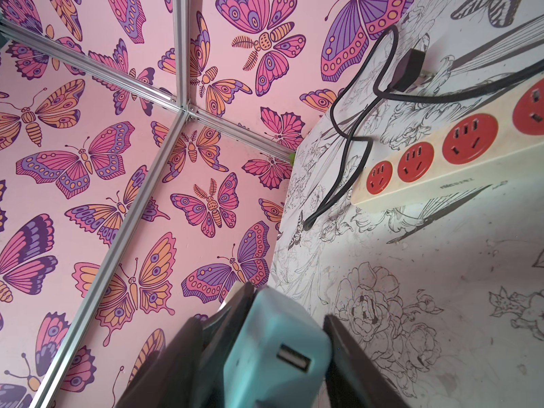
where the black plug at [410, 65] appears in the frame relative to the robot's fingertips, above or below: above
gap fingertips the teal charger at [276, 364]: 1.9cm
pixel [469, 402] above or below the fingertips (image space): below
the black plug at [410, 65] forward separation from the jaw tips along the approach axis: 23.4cm
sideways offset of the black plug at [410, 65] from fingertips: 16.7cm right
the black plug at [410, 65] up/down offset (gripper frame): 9.9cm up
